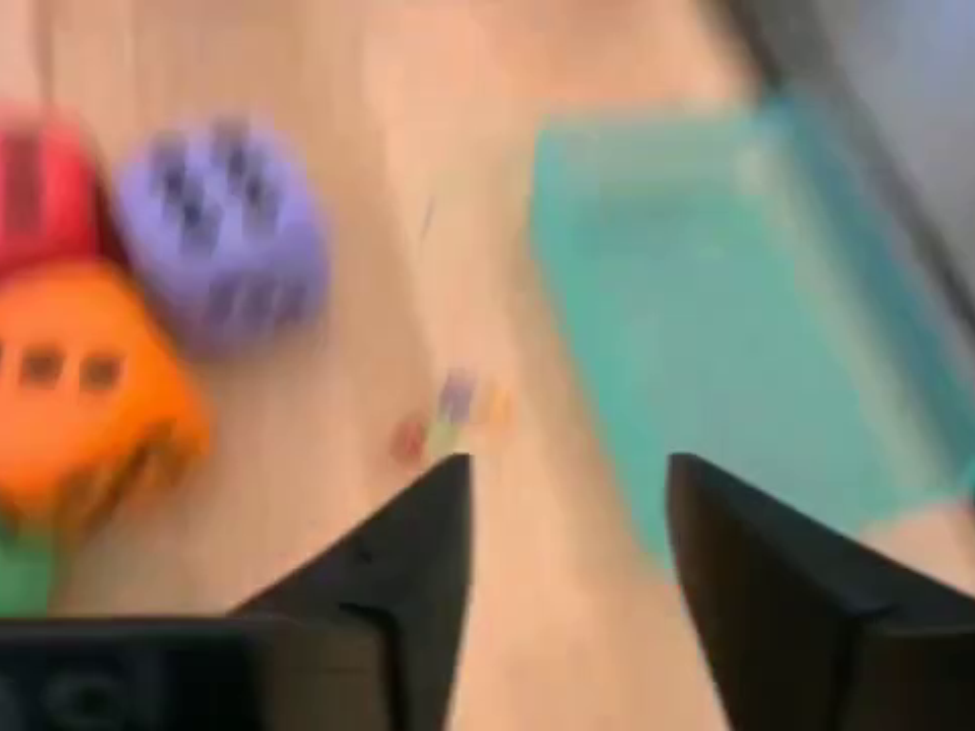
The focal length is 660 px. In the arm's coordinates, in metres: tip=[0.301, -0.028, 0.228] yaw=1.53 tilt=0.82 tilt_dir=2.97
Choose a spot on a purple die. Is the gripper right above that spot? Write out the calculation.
Purple die: pixel (220, 216)
Going straight down, the gripper lands at: (460, 620)
Offset right in the picture ~ -0.119 m
Offset up in the picture ~ 0.156 m
Picture right, in the arm's axes = (cos(yaw), sin(yaw)) = (cos(1.53), sin(1.53)) = (0.041, 0.999)
Picture up, in the arm's axes = (-sin(yaw), cos(yaw)) = (-0.999, 0.041)
Move = offset right * picture right + offset up * picture up = -0.119 * (0.041, 0.999) + 0.156 * (-0.999, 0.041) = (-0.161, -0.112) m
Target = tip + move = (0.301, -0.028) + (-0.161, -0.112) = (0.140, -0.140) m
Length of the move = sqrt((-0.161)**2 + (-0.112)**2) = 0.196 m
Lined up (within 0.02 m)? 0.196 >= 0.02, so no
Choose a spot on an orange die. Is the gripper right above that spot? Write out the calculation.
Orange die: pixel (61, 403)
Going straight down, the gripper lands at: (460, 620)
Offset right in the picture ~ -0.161 m
Offset up in the picture ~ 0.064 m
Picture right, in the arm's axes = (cos(yaw), sin(yaw)) = (cos(1.53), sin(1.53)) = (0.041, 0.999)
Picture up, in the arm's axes = (-sin(yaw), cos(yaw)) = (-0.999, 0.041)
Move = offset right * picture right + offset up * picture up = -0.161 * (0.041, 0.999) + 0.064 * (-0.999, 0.041) = (-0.071, -0.158) m
Target = tip + move = (0.301, -0.028) + (-0.071, -0.158) = (0.230, -0.186) m
Length of the move = sqrt((-0.071)**2 + (-0.158)**2) = 0.173 m
Lined up (within 0.02 m)? 0.173 >= 0.02, so no
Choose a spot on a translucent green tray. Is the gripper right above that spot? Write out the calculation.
Translucent green tray: pixel (752, 334)
Going straight down, the gripper lands at: (460, 620)
Offset right in the picture ~ 0.177 m
Offset up in the picture ~ 0.173 m
Picture right, in the arm's axes = (cos(yaw), sin(yaw)) = (cos(1.53), sin(1.53)) = (0.041, 0.999)
Picture up, in the arm's axes = (-sin(yaw), cos(yaw)) = (-0.999, 0.041)
Move = offset right * picture right + offset up * picture up = 0.177 * (0.041, 0.999) + 0.173 * (-0.999, 0.041) = (-0.166, 0.184) m
Target = tip + move = (0.301, -0.028) + (-0.166, 0.184) = (0.135, 0.156) m
Length of the move = sqrt((-0.166)**2 + 0.184**2) = 0.248 m
Lined up (within 0.02 m)? 0.248 >= 0.02, so no
